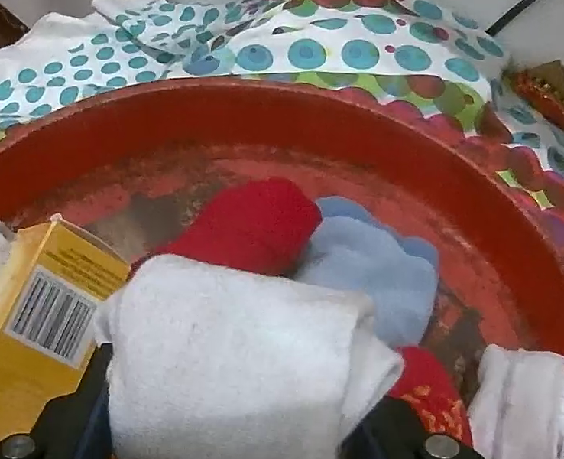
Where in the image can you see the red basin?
[536,237]

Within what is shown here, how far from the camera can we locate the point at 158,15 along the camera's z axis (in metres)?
0.518

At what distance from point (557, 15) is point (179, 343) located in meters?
0.338

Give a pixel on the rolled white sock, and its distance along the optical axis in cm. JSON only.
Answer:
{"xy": [230, 390], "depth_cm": 8.6}

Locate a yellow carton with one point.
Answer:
(24, 336)

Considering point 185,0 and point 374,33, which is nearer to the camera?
point 374,33

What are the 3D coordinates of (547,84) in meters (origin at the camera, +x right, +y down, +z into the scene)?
(0.208, -0.111, 0.312)

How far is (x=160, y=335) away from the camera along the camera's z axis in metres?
0.091

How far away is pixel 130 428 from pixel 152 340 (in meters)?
0.019

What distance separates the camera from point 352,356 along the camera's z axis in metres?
0.090

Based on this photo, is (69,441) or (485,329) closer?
(69,441)

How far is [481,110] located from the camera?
0.314 m

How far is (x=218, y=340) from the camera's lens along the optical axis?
3.58 inches

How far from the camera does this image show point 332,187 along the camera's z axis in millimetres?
255

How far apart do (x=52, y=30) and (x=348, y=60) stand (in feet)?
1.479

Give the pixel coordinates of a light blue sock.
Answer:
(375, 268)

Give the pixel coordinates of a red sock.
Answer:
[253,214]

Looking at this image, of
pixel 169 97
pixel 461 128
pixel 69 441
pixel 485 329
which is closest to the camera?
pixel 69 441

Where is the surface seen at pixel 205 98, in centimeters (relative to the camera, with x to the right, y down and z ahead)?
(-4.2, -7.4, 25.6)

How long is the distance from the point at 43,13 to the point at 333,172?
3.008 feet

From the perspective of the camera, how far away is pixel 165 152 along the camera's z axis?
0.263 metres

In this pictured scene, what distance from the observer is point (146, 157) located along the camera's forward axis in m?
0.261
